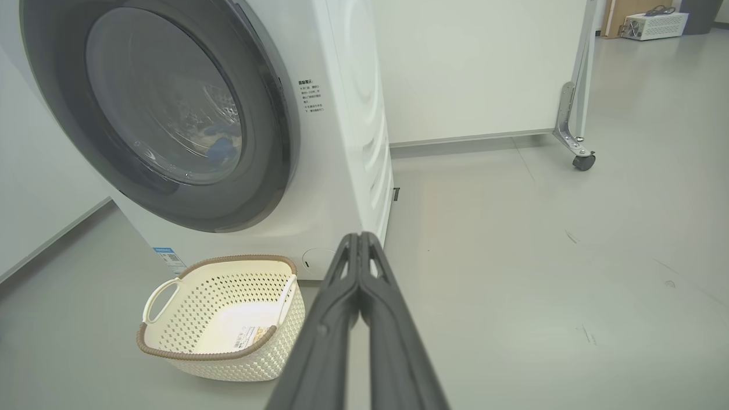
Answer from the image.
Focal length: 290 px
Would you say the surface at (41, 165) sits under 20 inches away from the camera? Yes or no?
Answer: no
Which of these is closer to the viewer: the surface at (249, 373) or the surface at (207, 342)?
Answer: the surface at (249, 373)
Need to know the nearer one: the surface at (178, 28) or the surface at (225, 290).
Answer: the surface at (178, 28)
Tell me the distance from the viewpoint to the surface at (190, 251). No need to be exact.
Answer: 28 inches
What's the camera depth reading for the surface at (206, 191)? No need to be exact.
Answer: 22 inches
